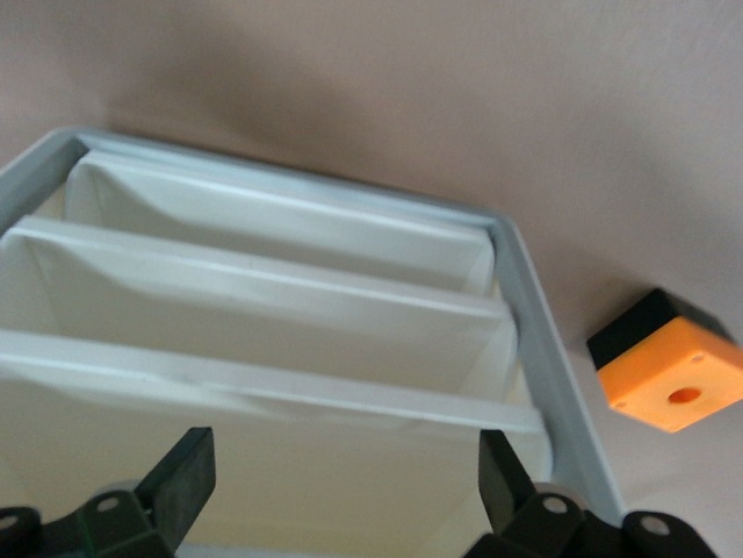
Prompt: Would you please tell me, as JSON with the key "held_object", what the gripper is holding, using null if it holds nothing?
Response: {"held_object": null}

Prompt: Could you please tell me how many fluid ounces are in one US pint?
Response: One US pint is 16 US fluid ounces.

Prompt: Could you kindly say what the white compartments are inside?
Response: The white compartments are inside a grey-rimmed frame.

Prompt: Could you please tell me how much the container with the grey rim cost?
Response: Sorry, the photo can't show that.

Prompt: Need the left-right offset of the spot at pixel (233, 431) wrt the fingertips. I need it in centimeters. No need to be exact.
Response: 5 cm to the left

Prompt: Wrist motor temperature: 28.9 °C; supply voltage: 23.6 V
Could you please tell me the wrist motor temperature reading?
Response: 28.9 °C

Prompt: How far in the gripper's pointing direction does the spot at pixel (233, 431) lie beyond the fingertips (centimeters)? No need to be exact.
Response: approx. 3 cm

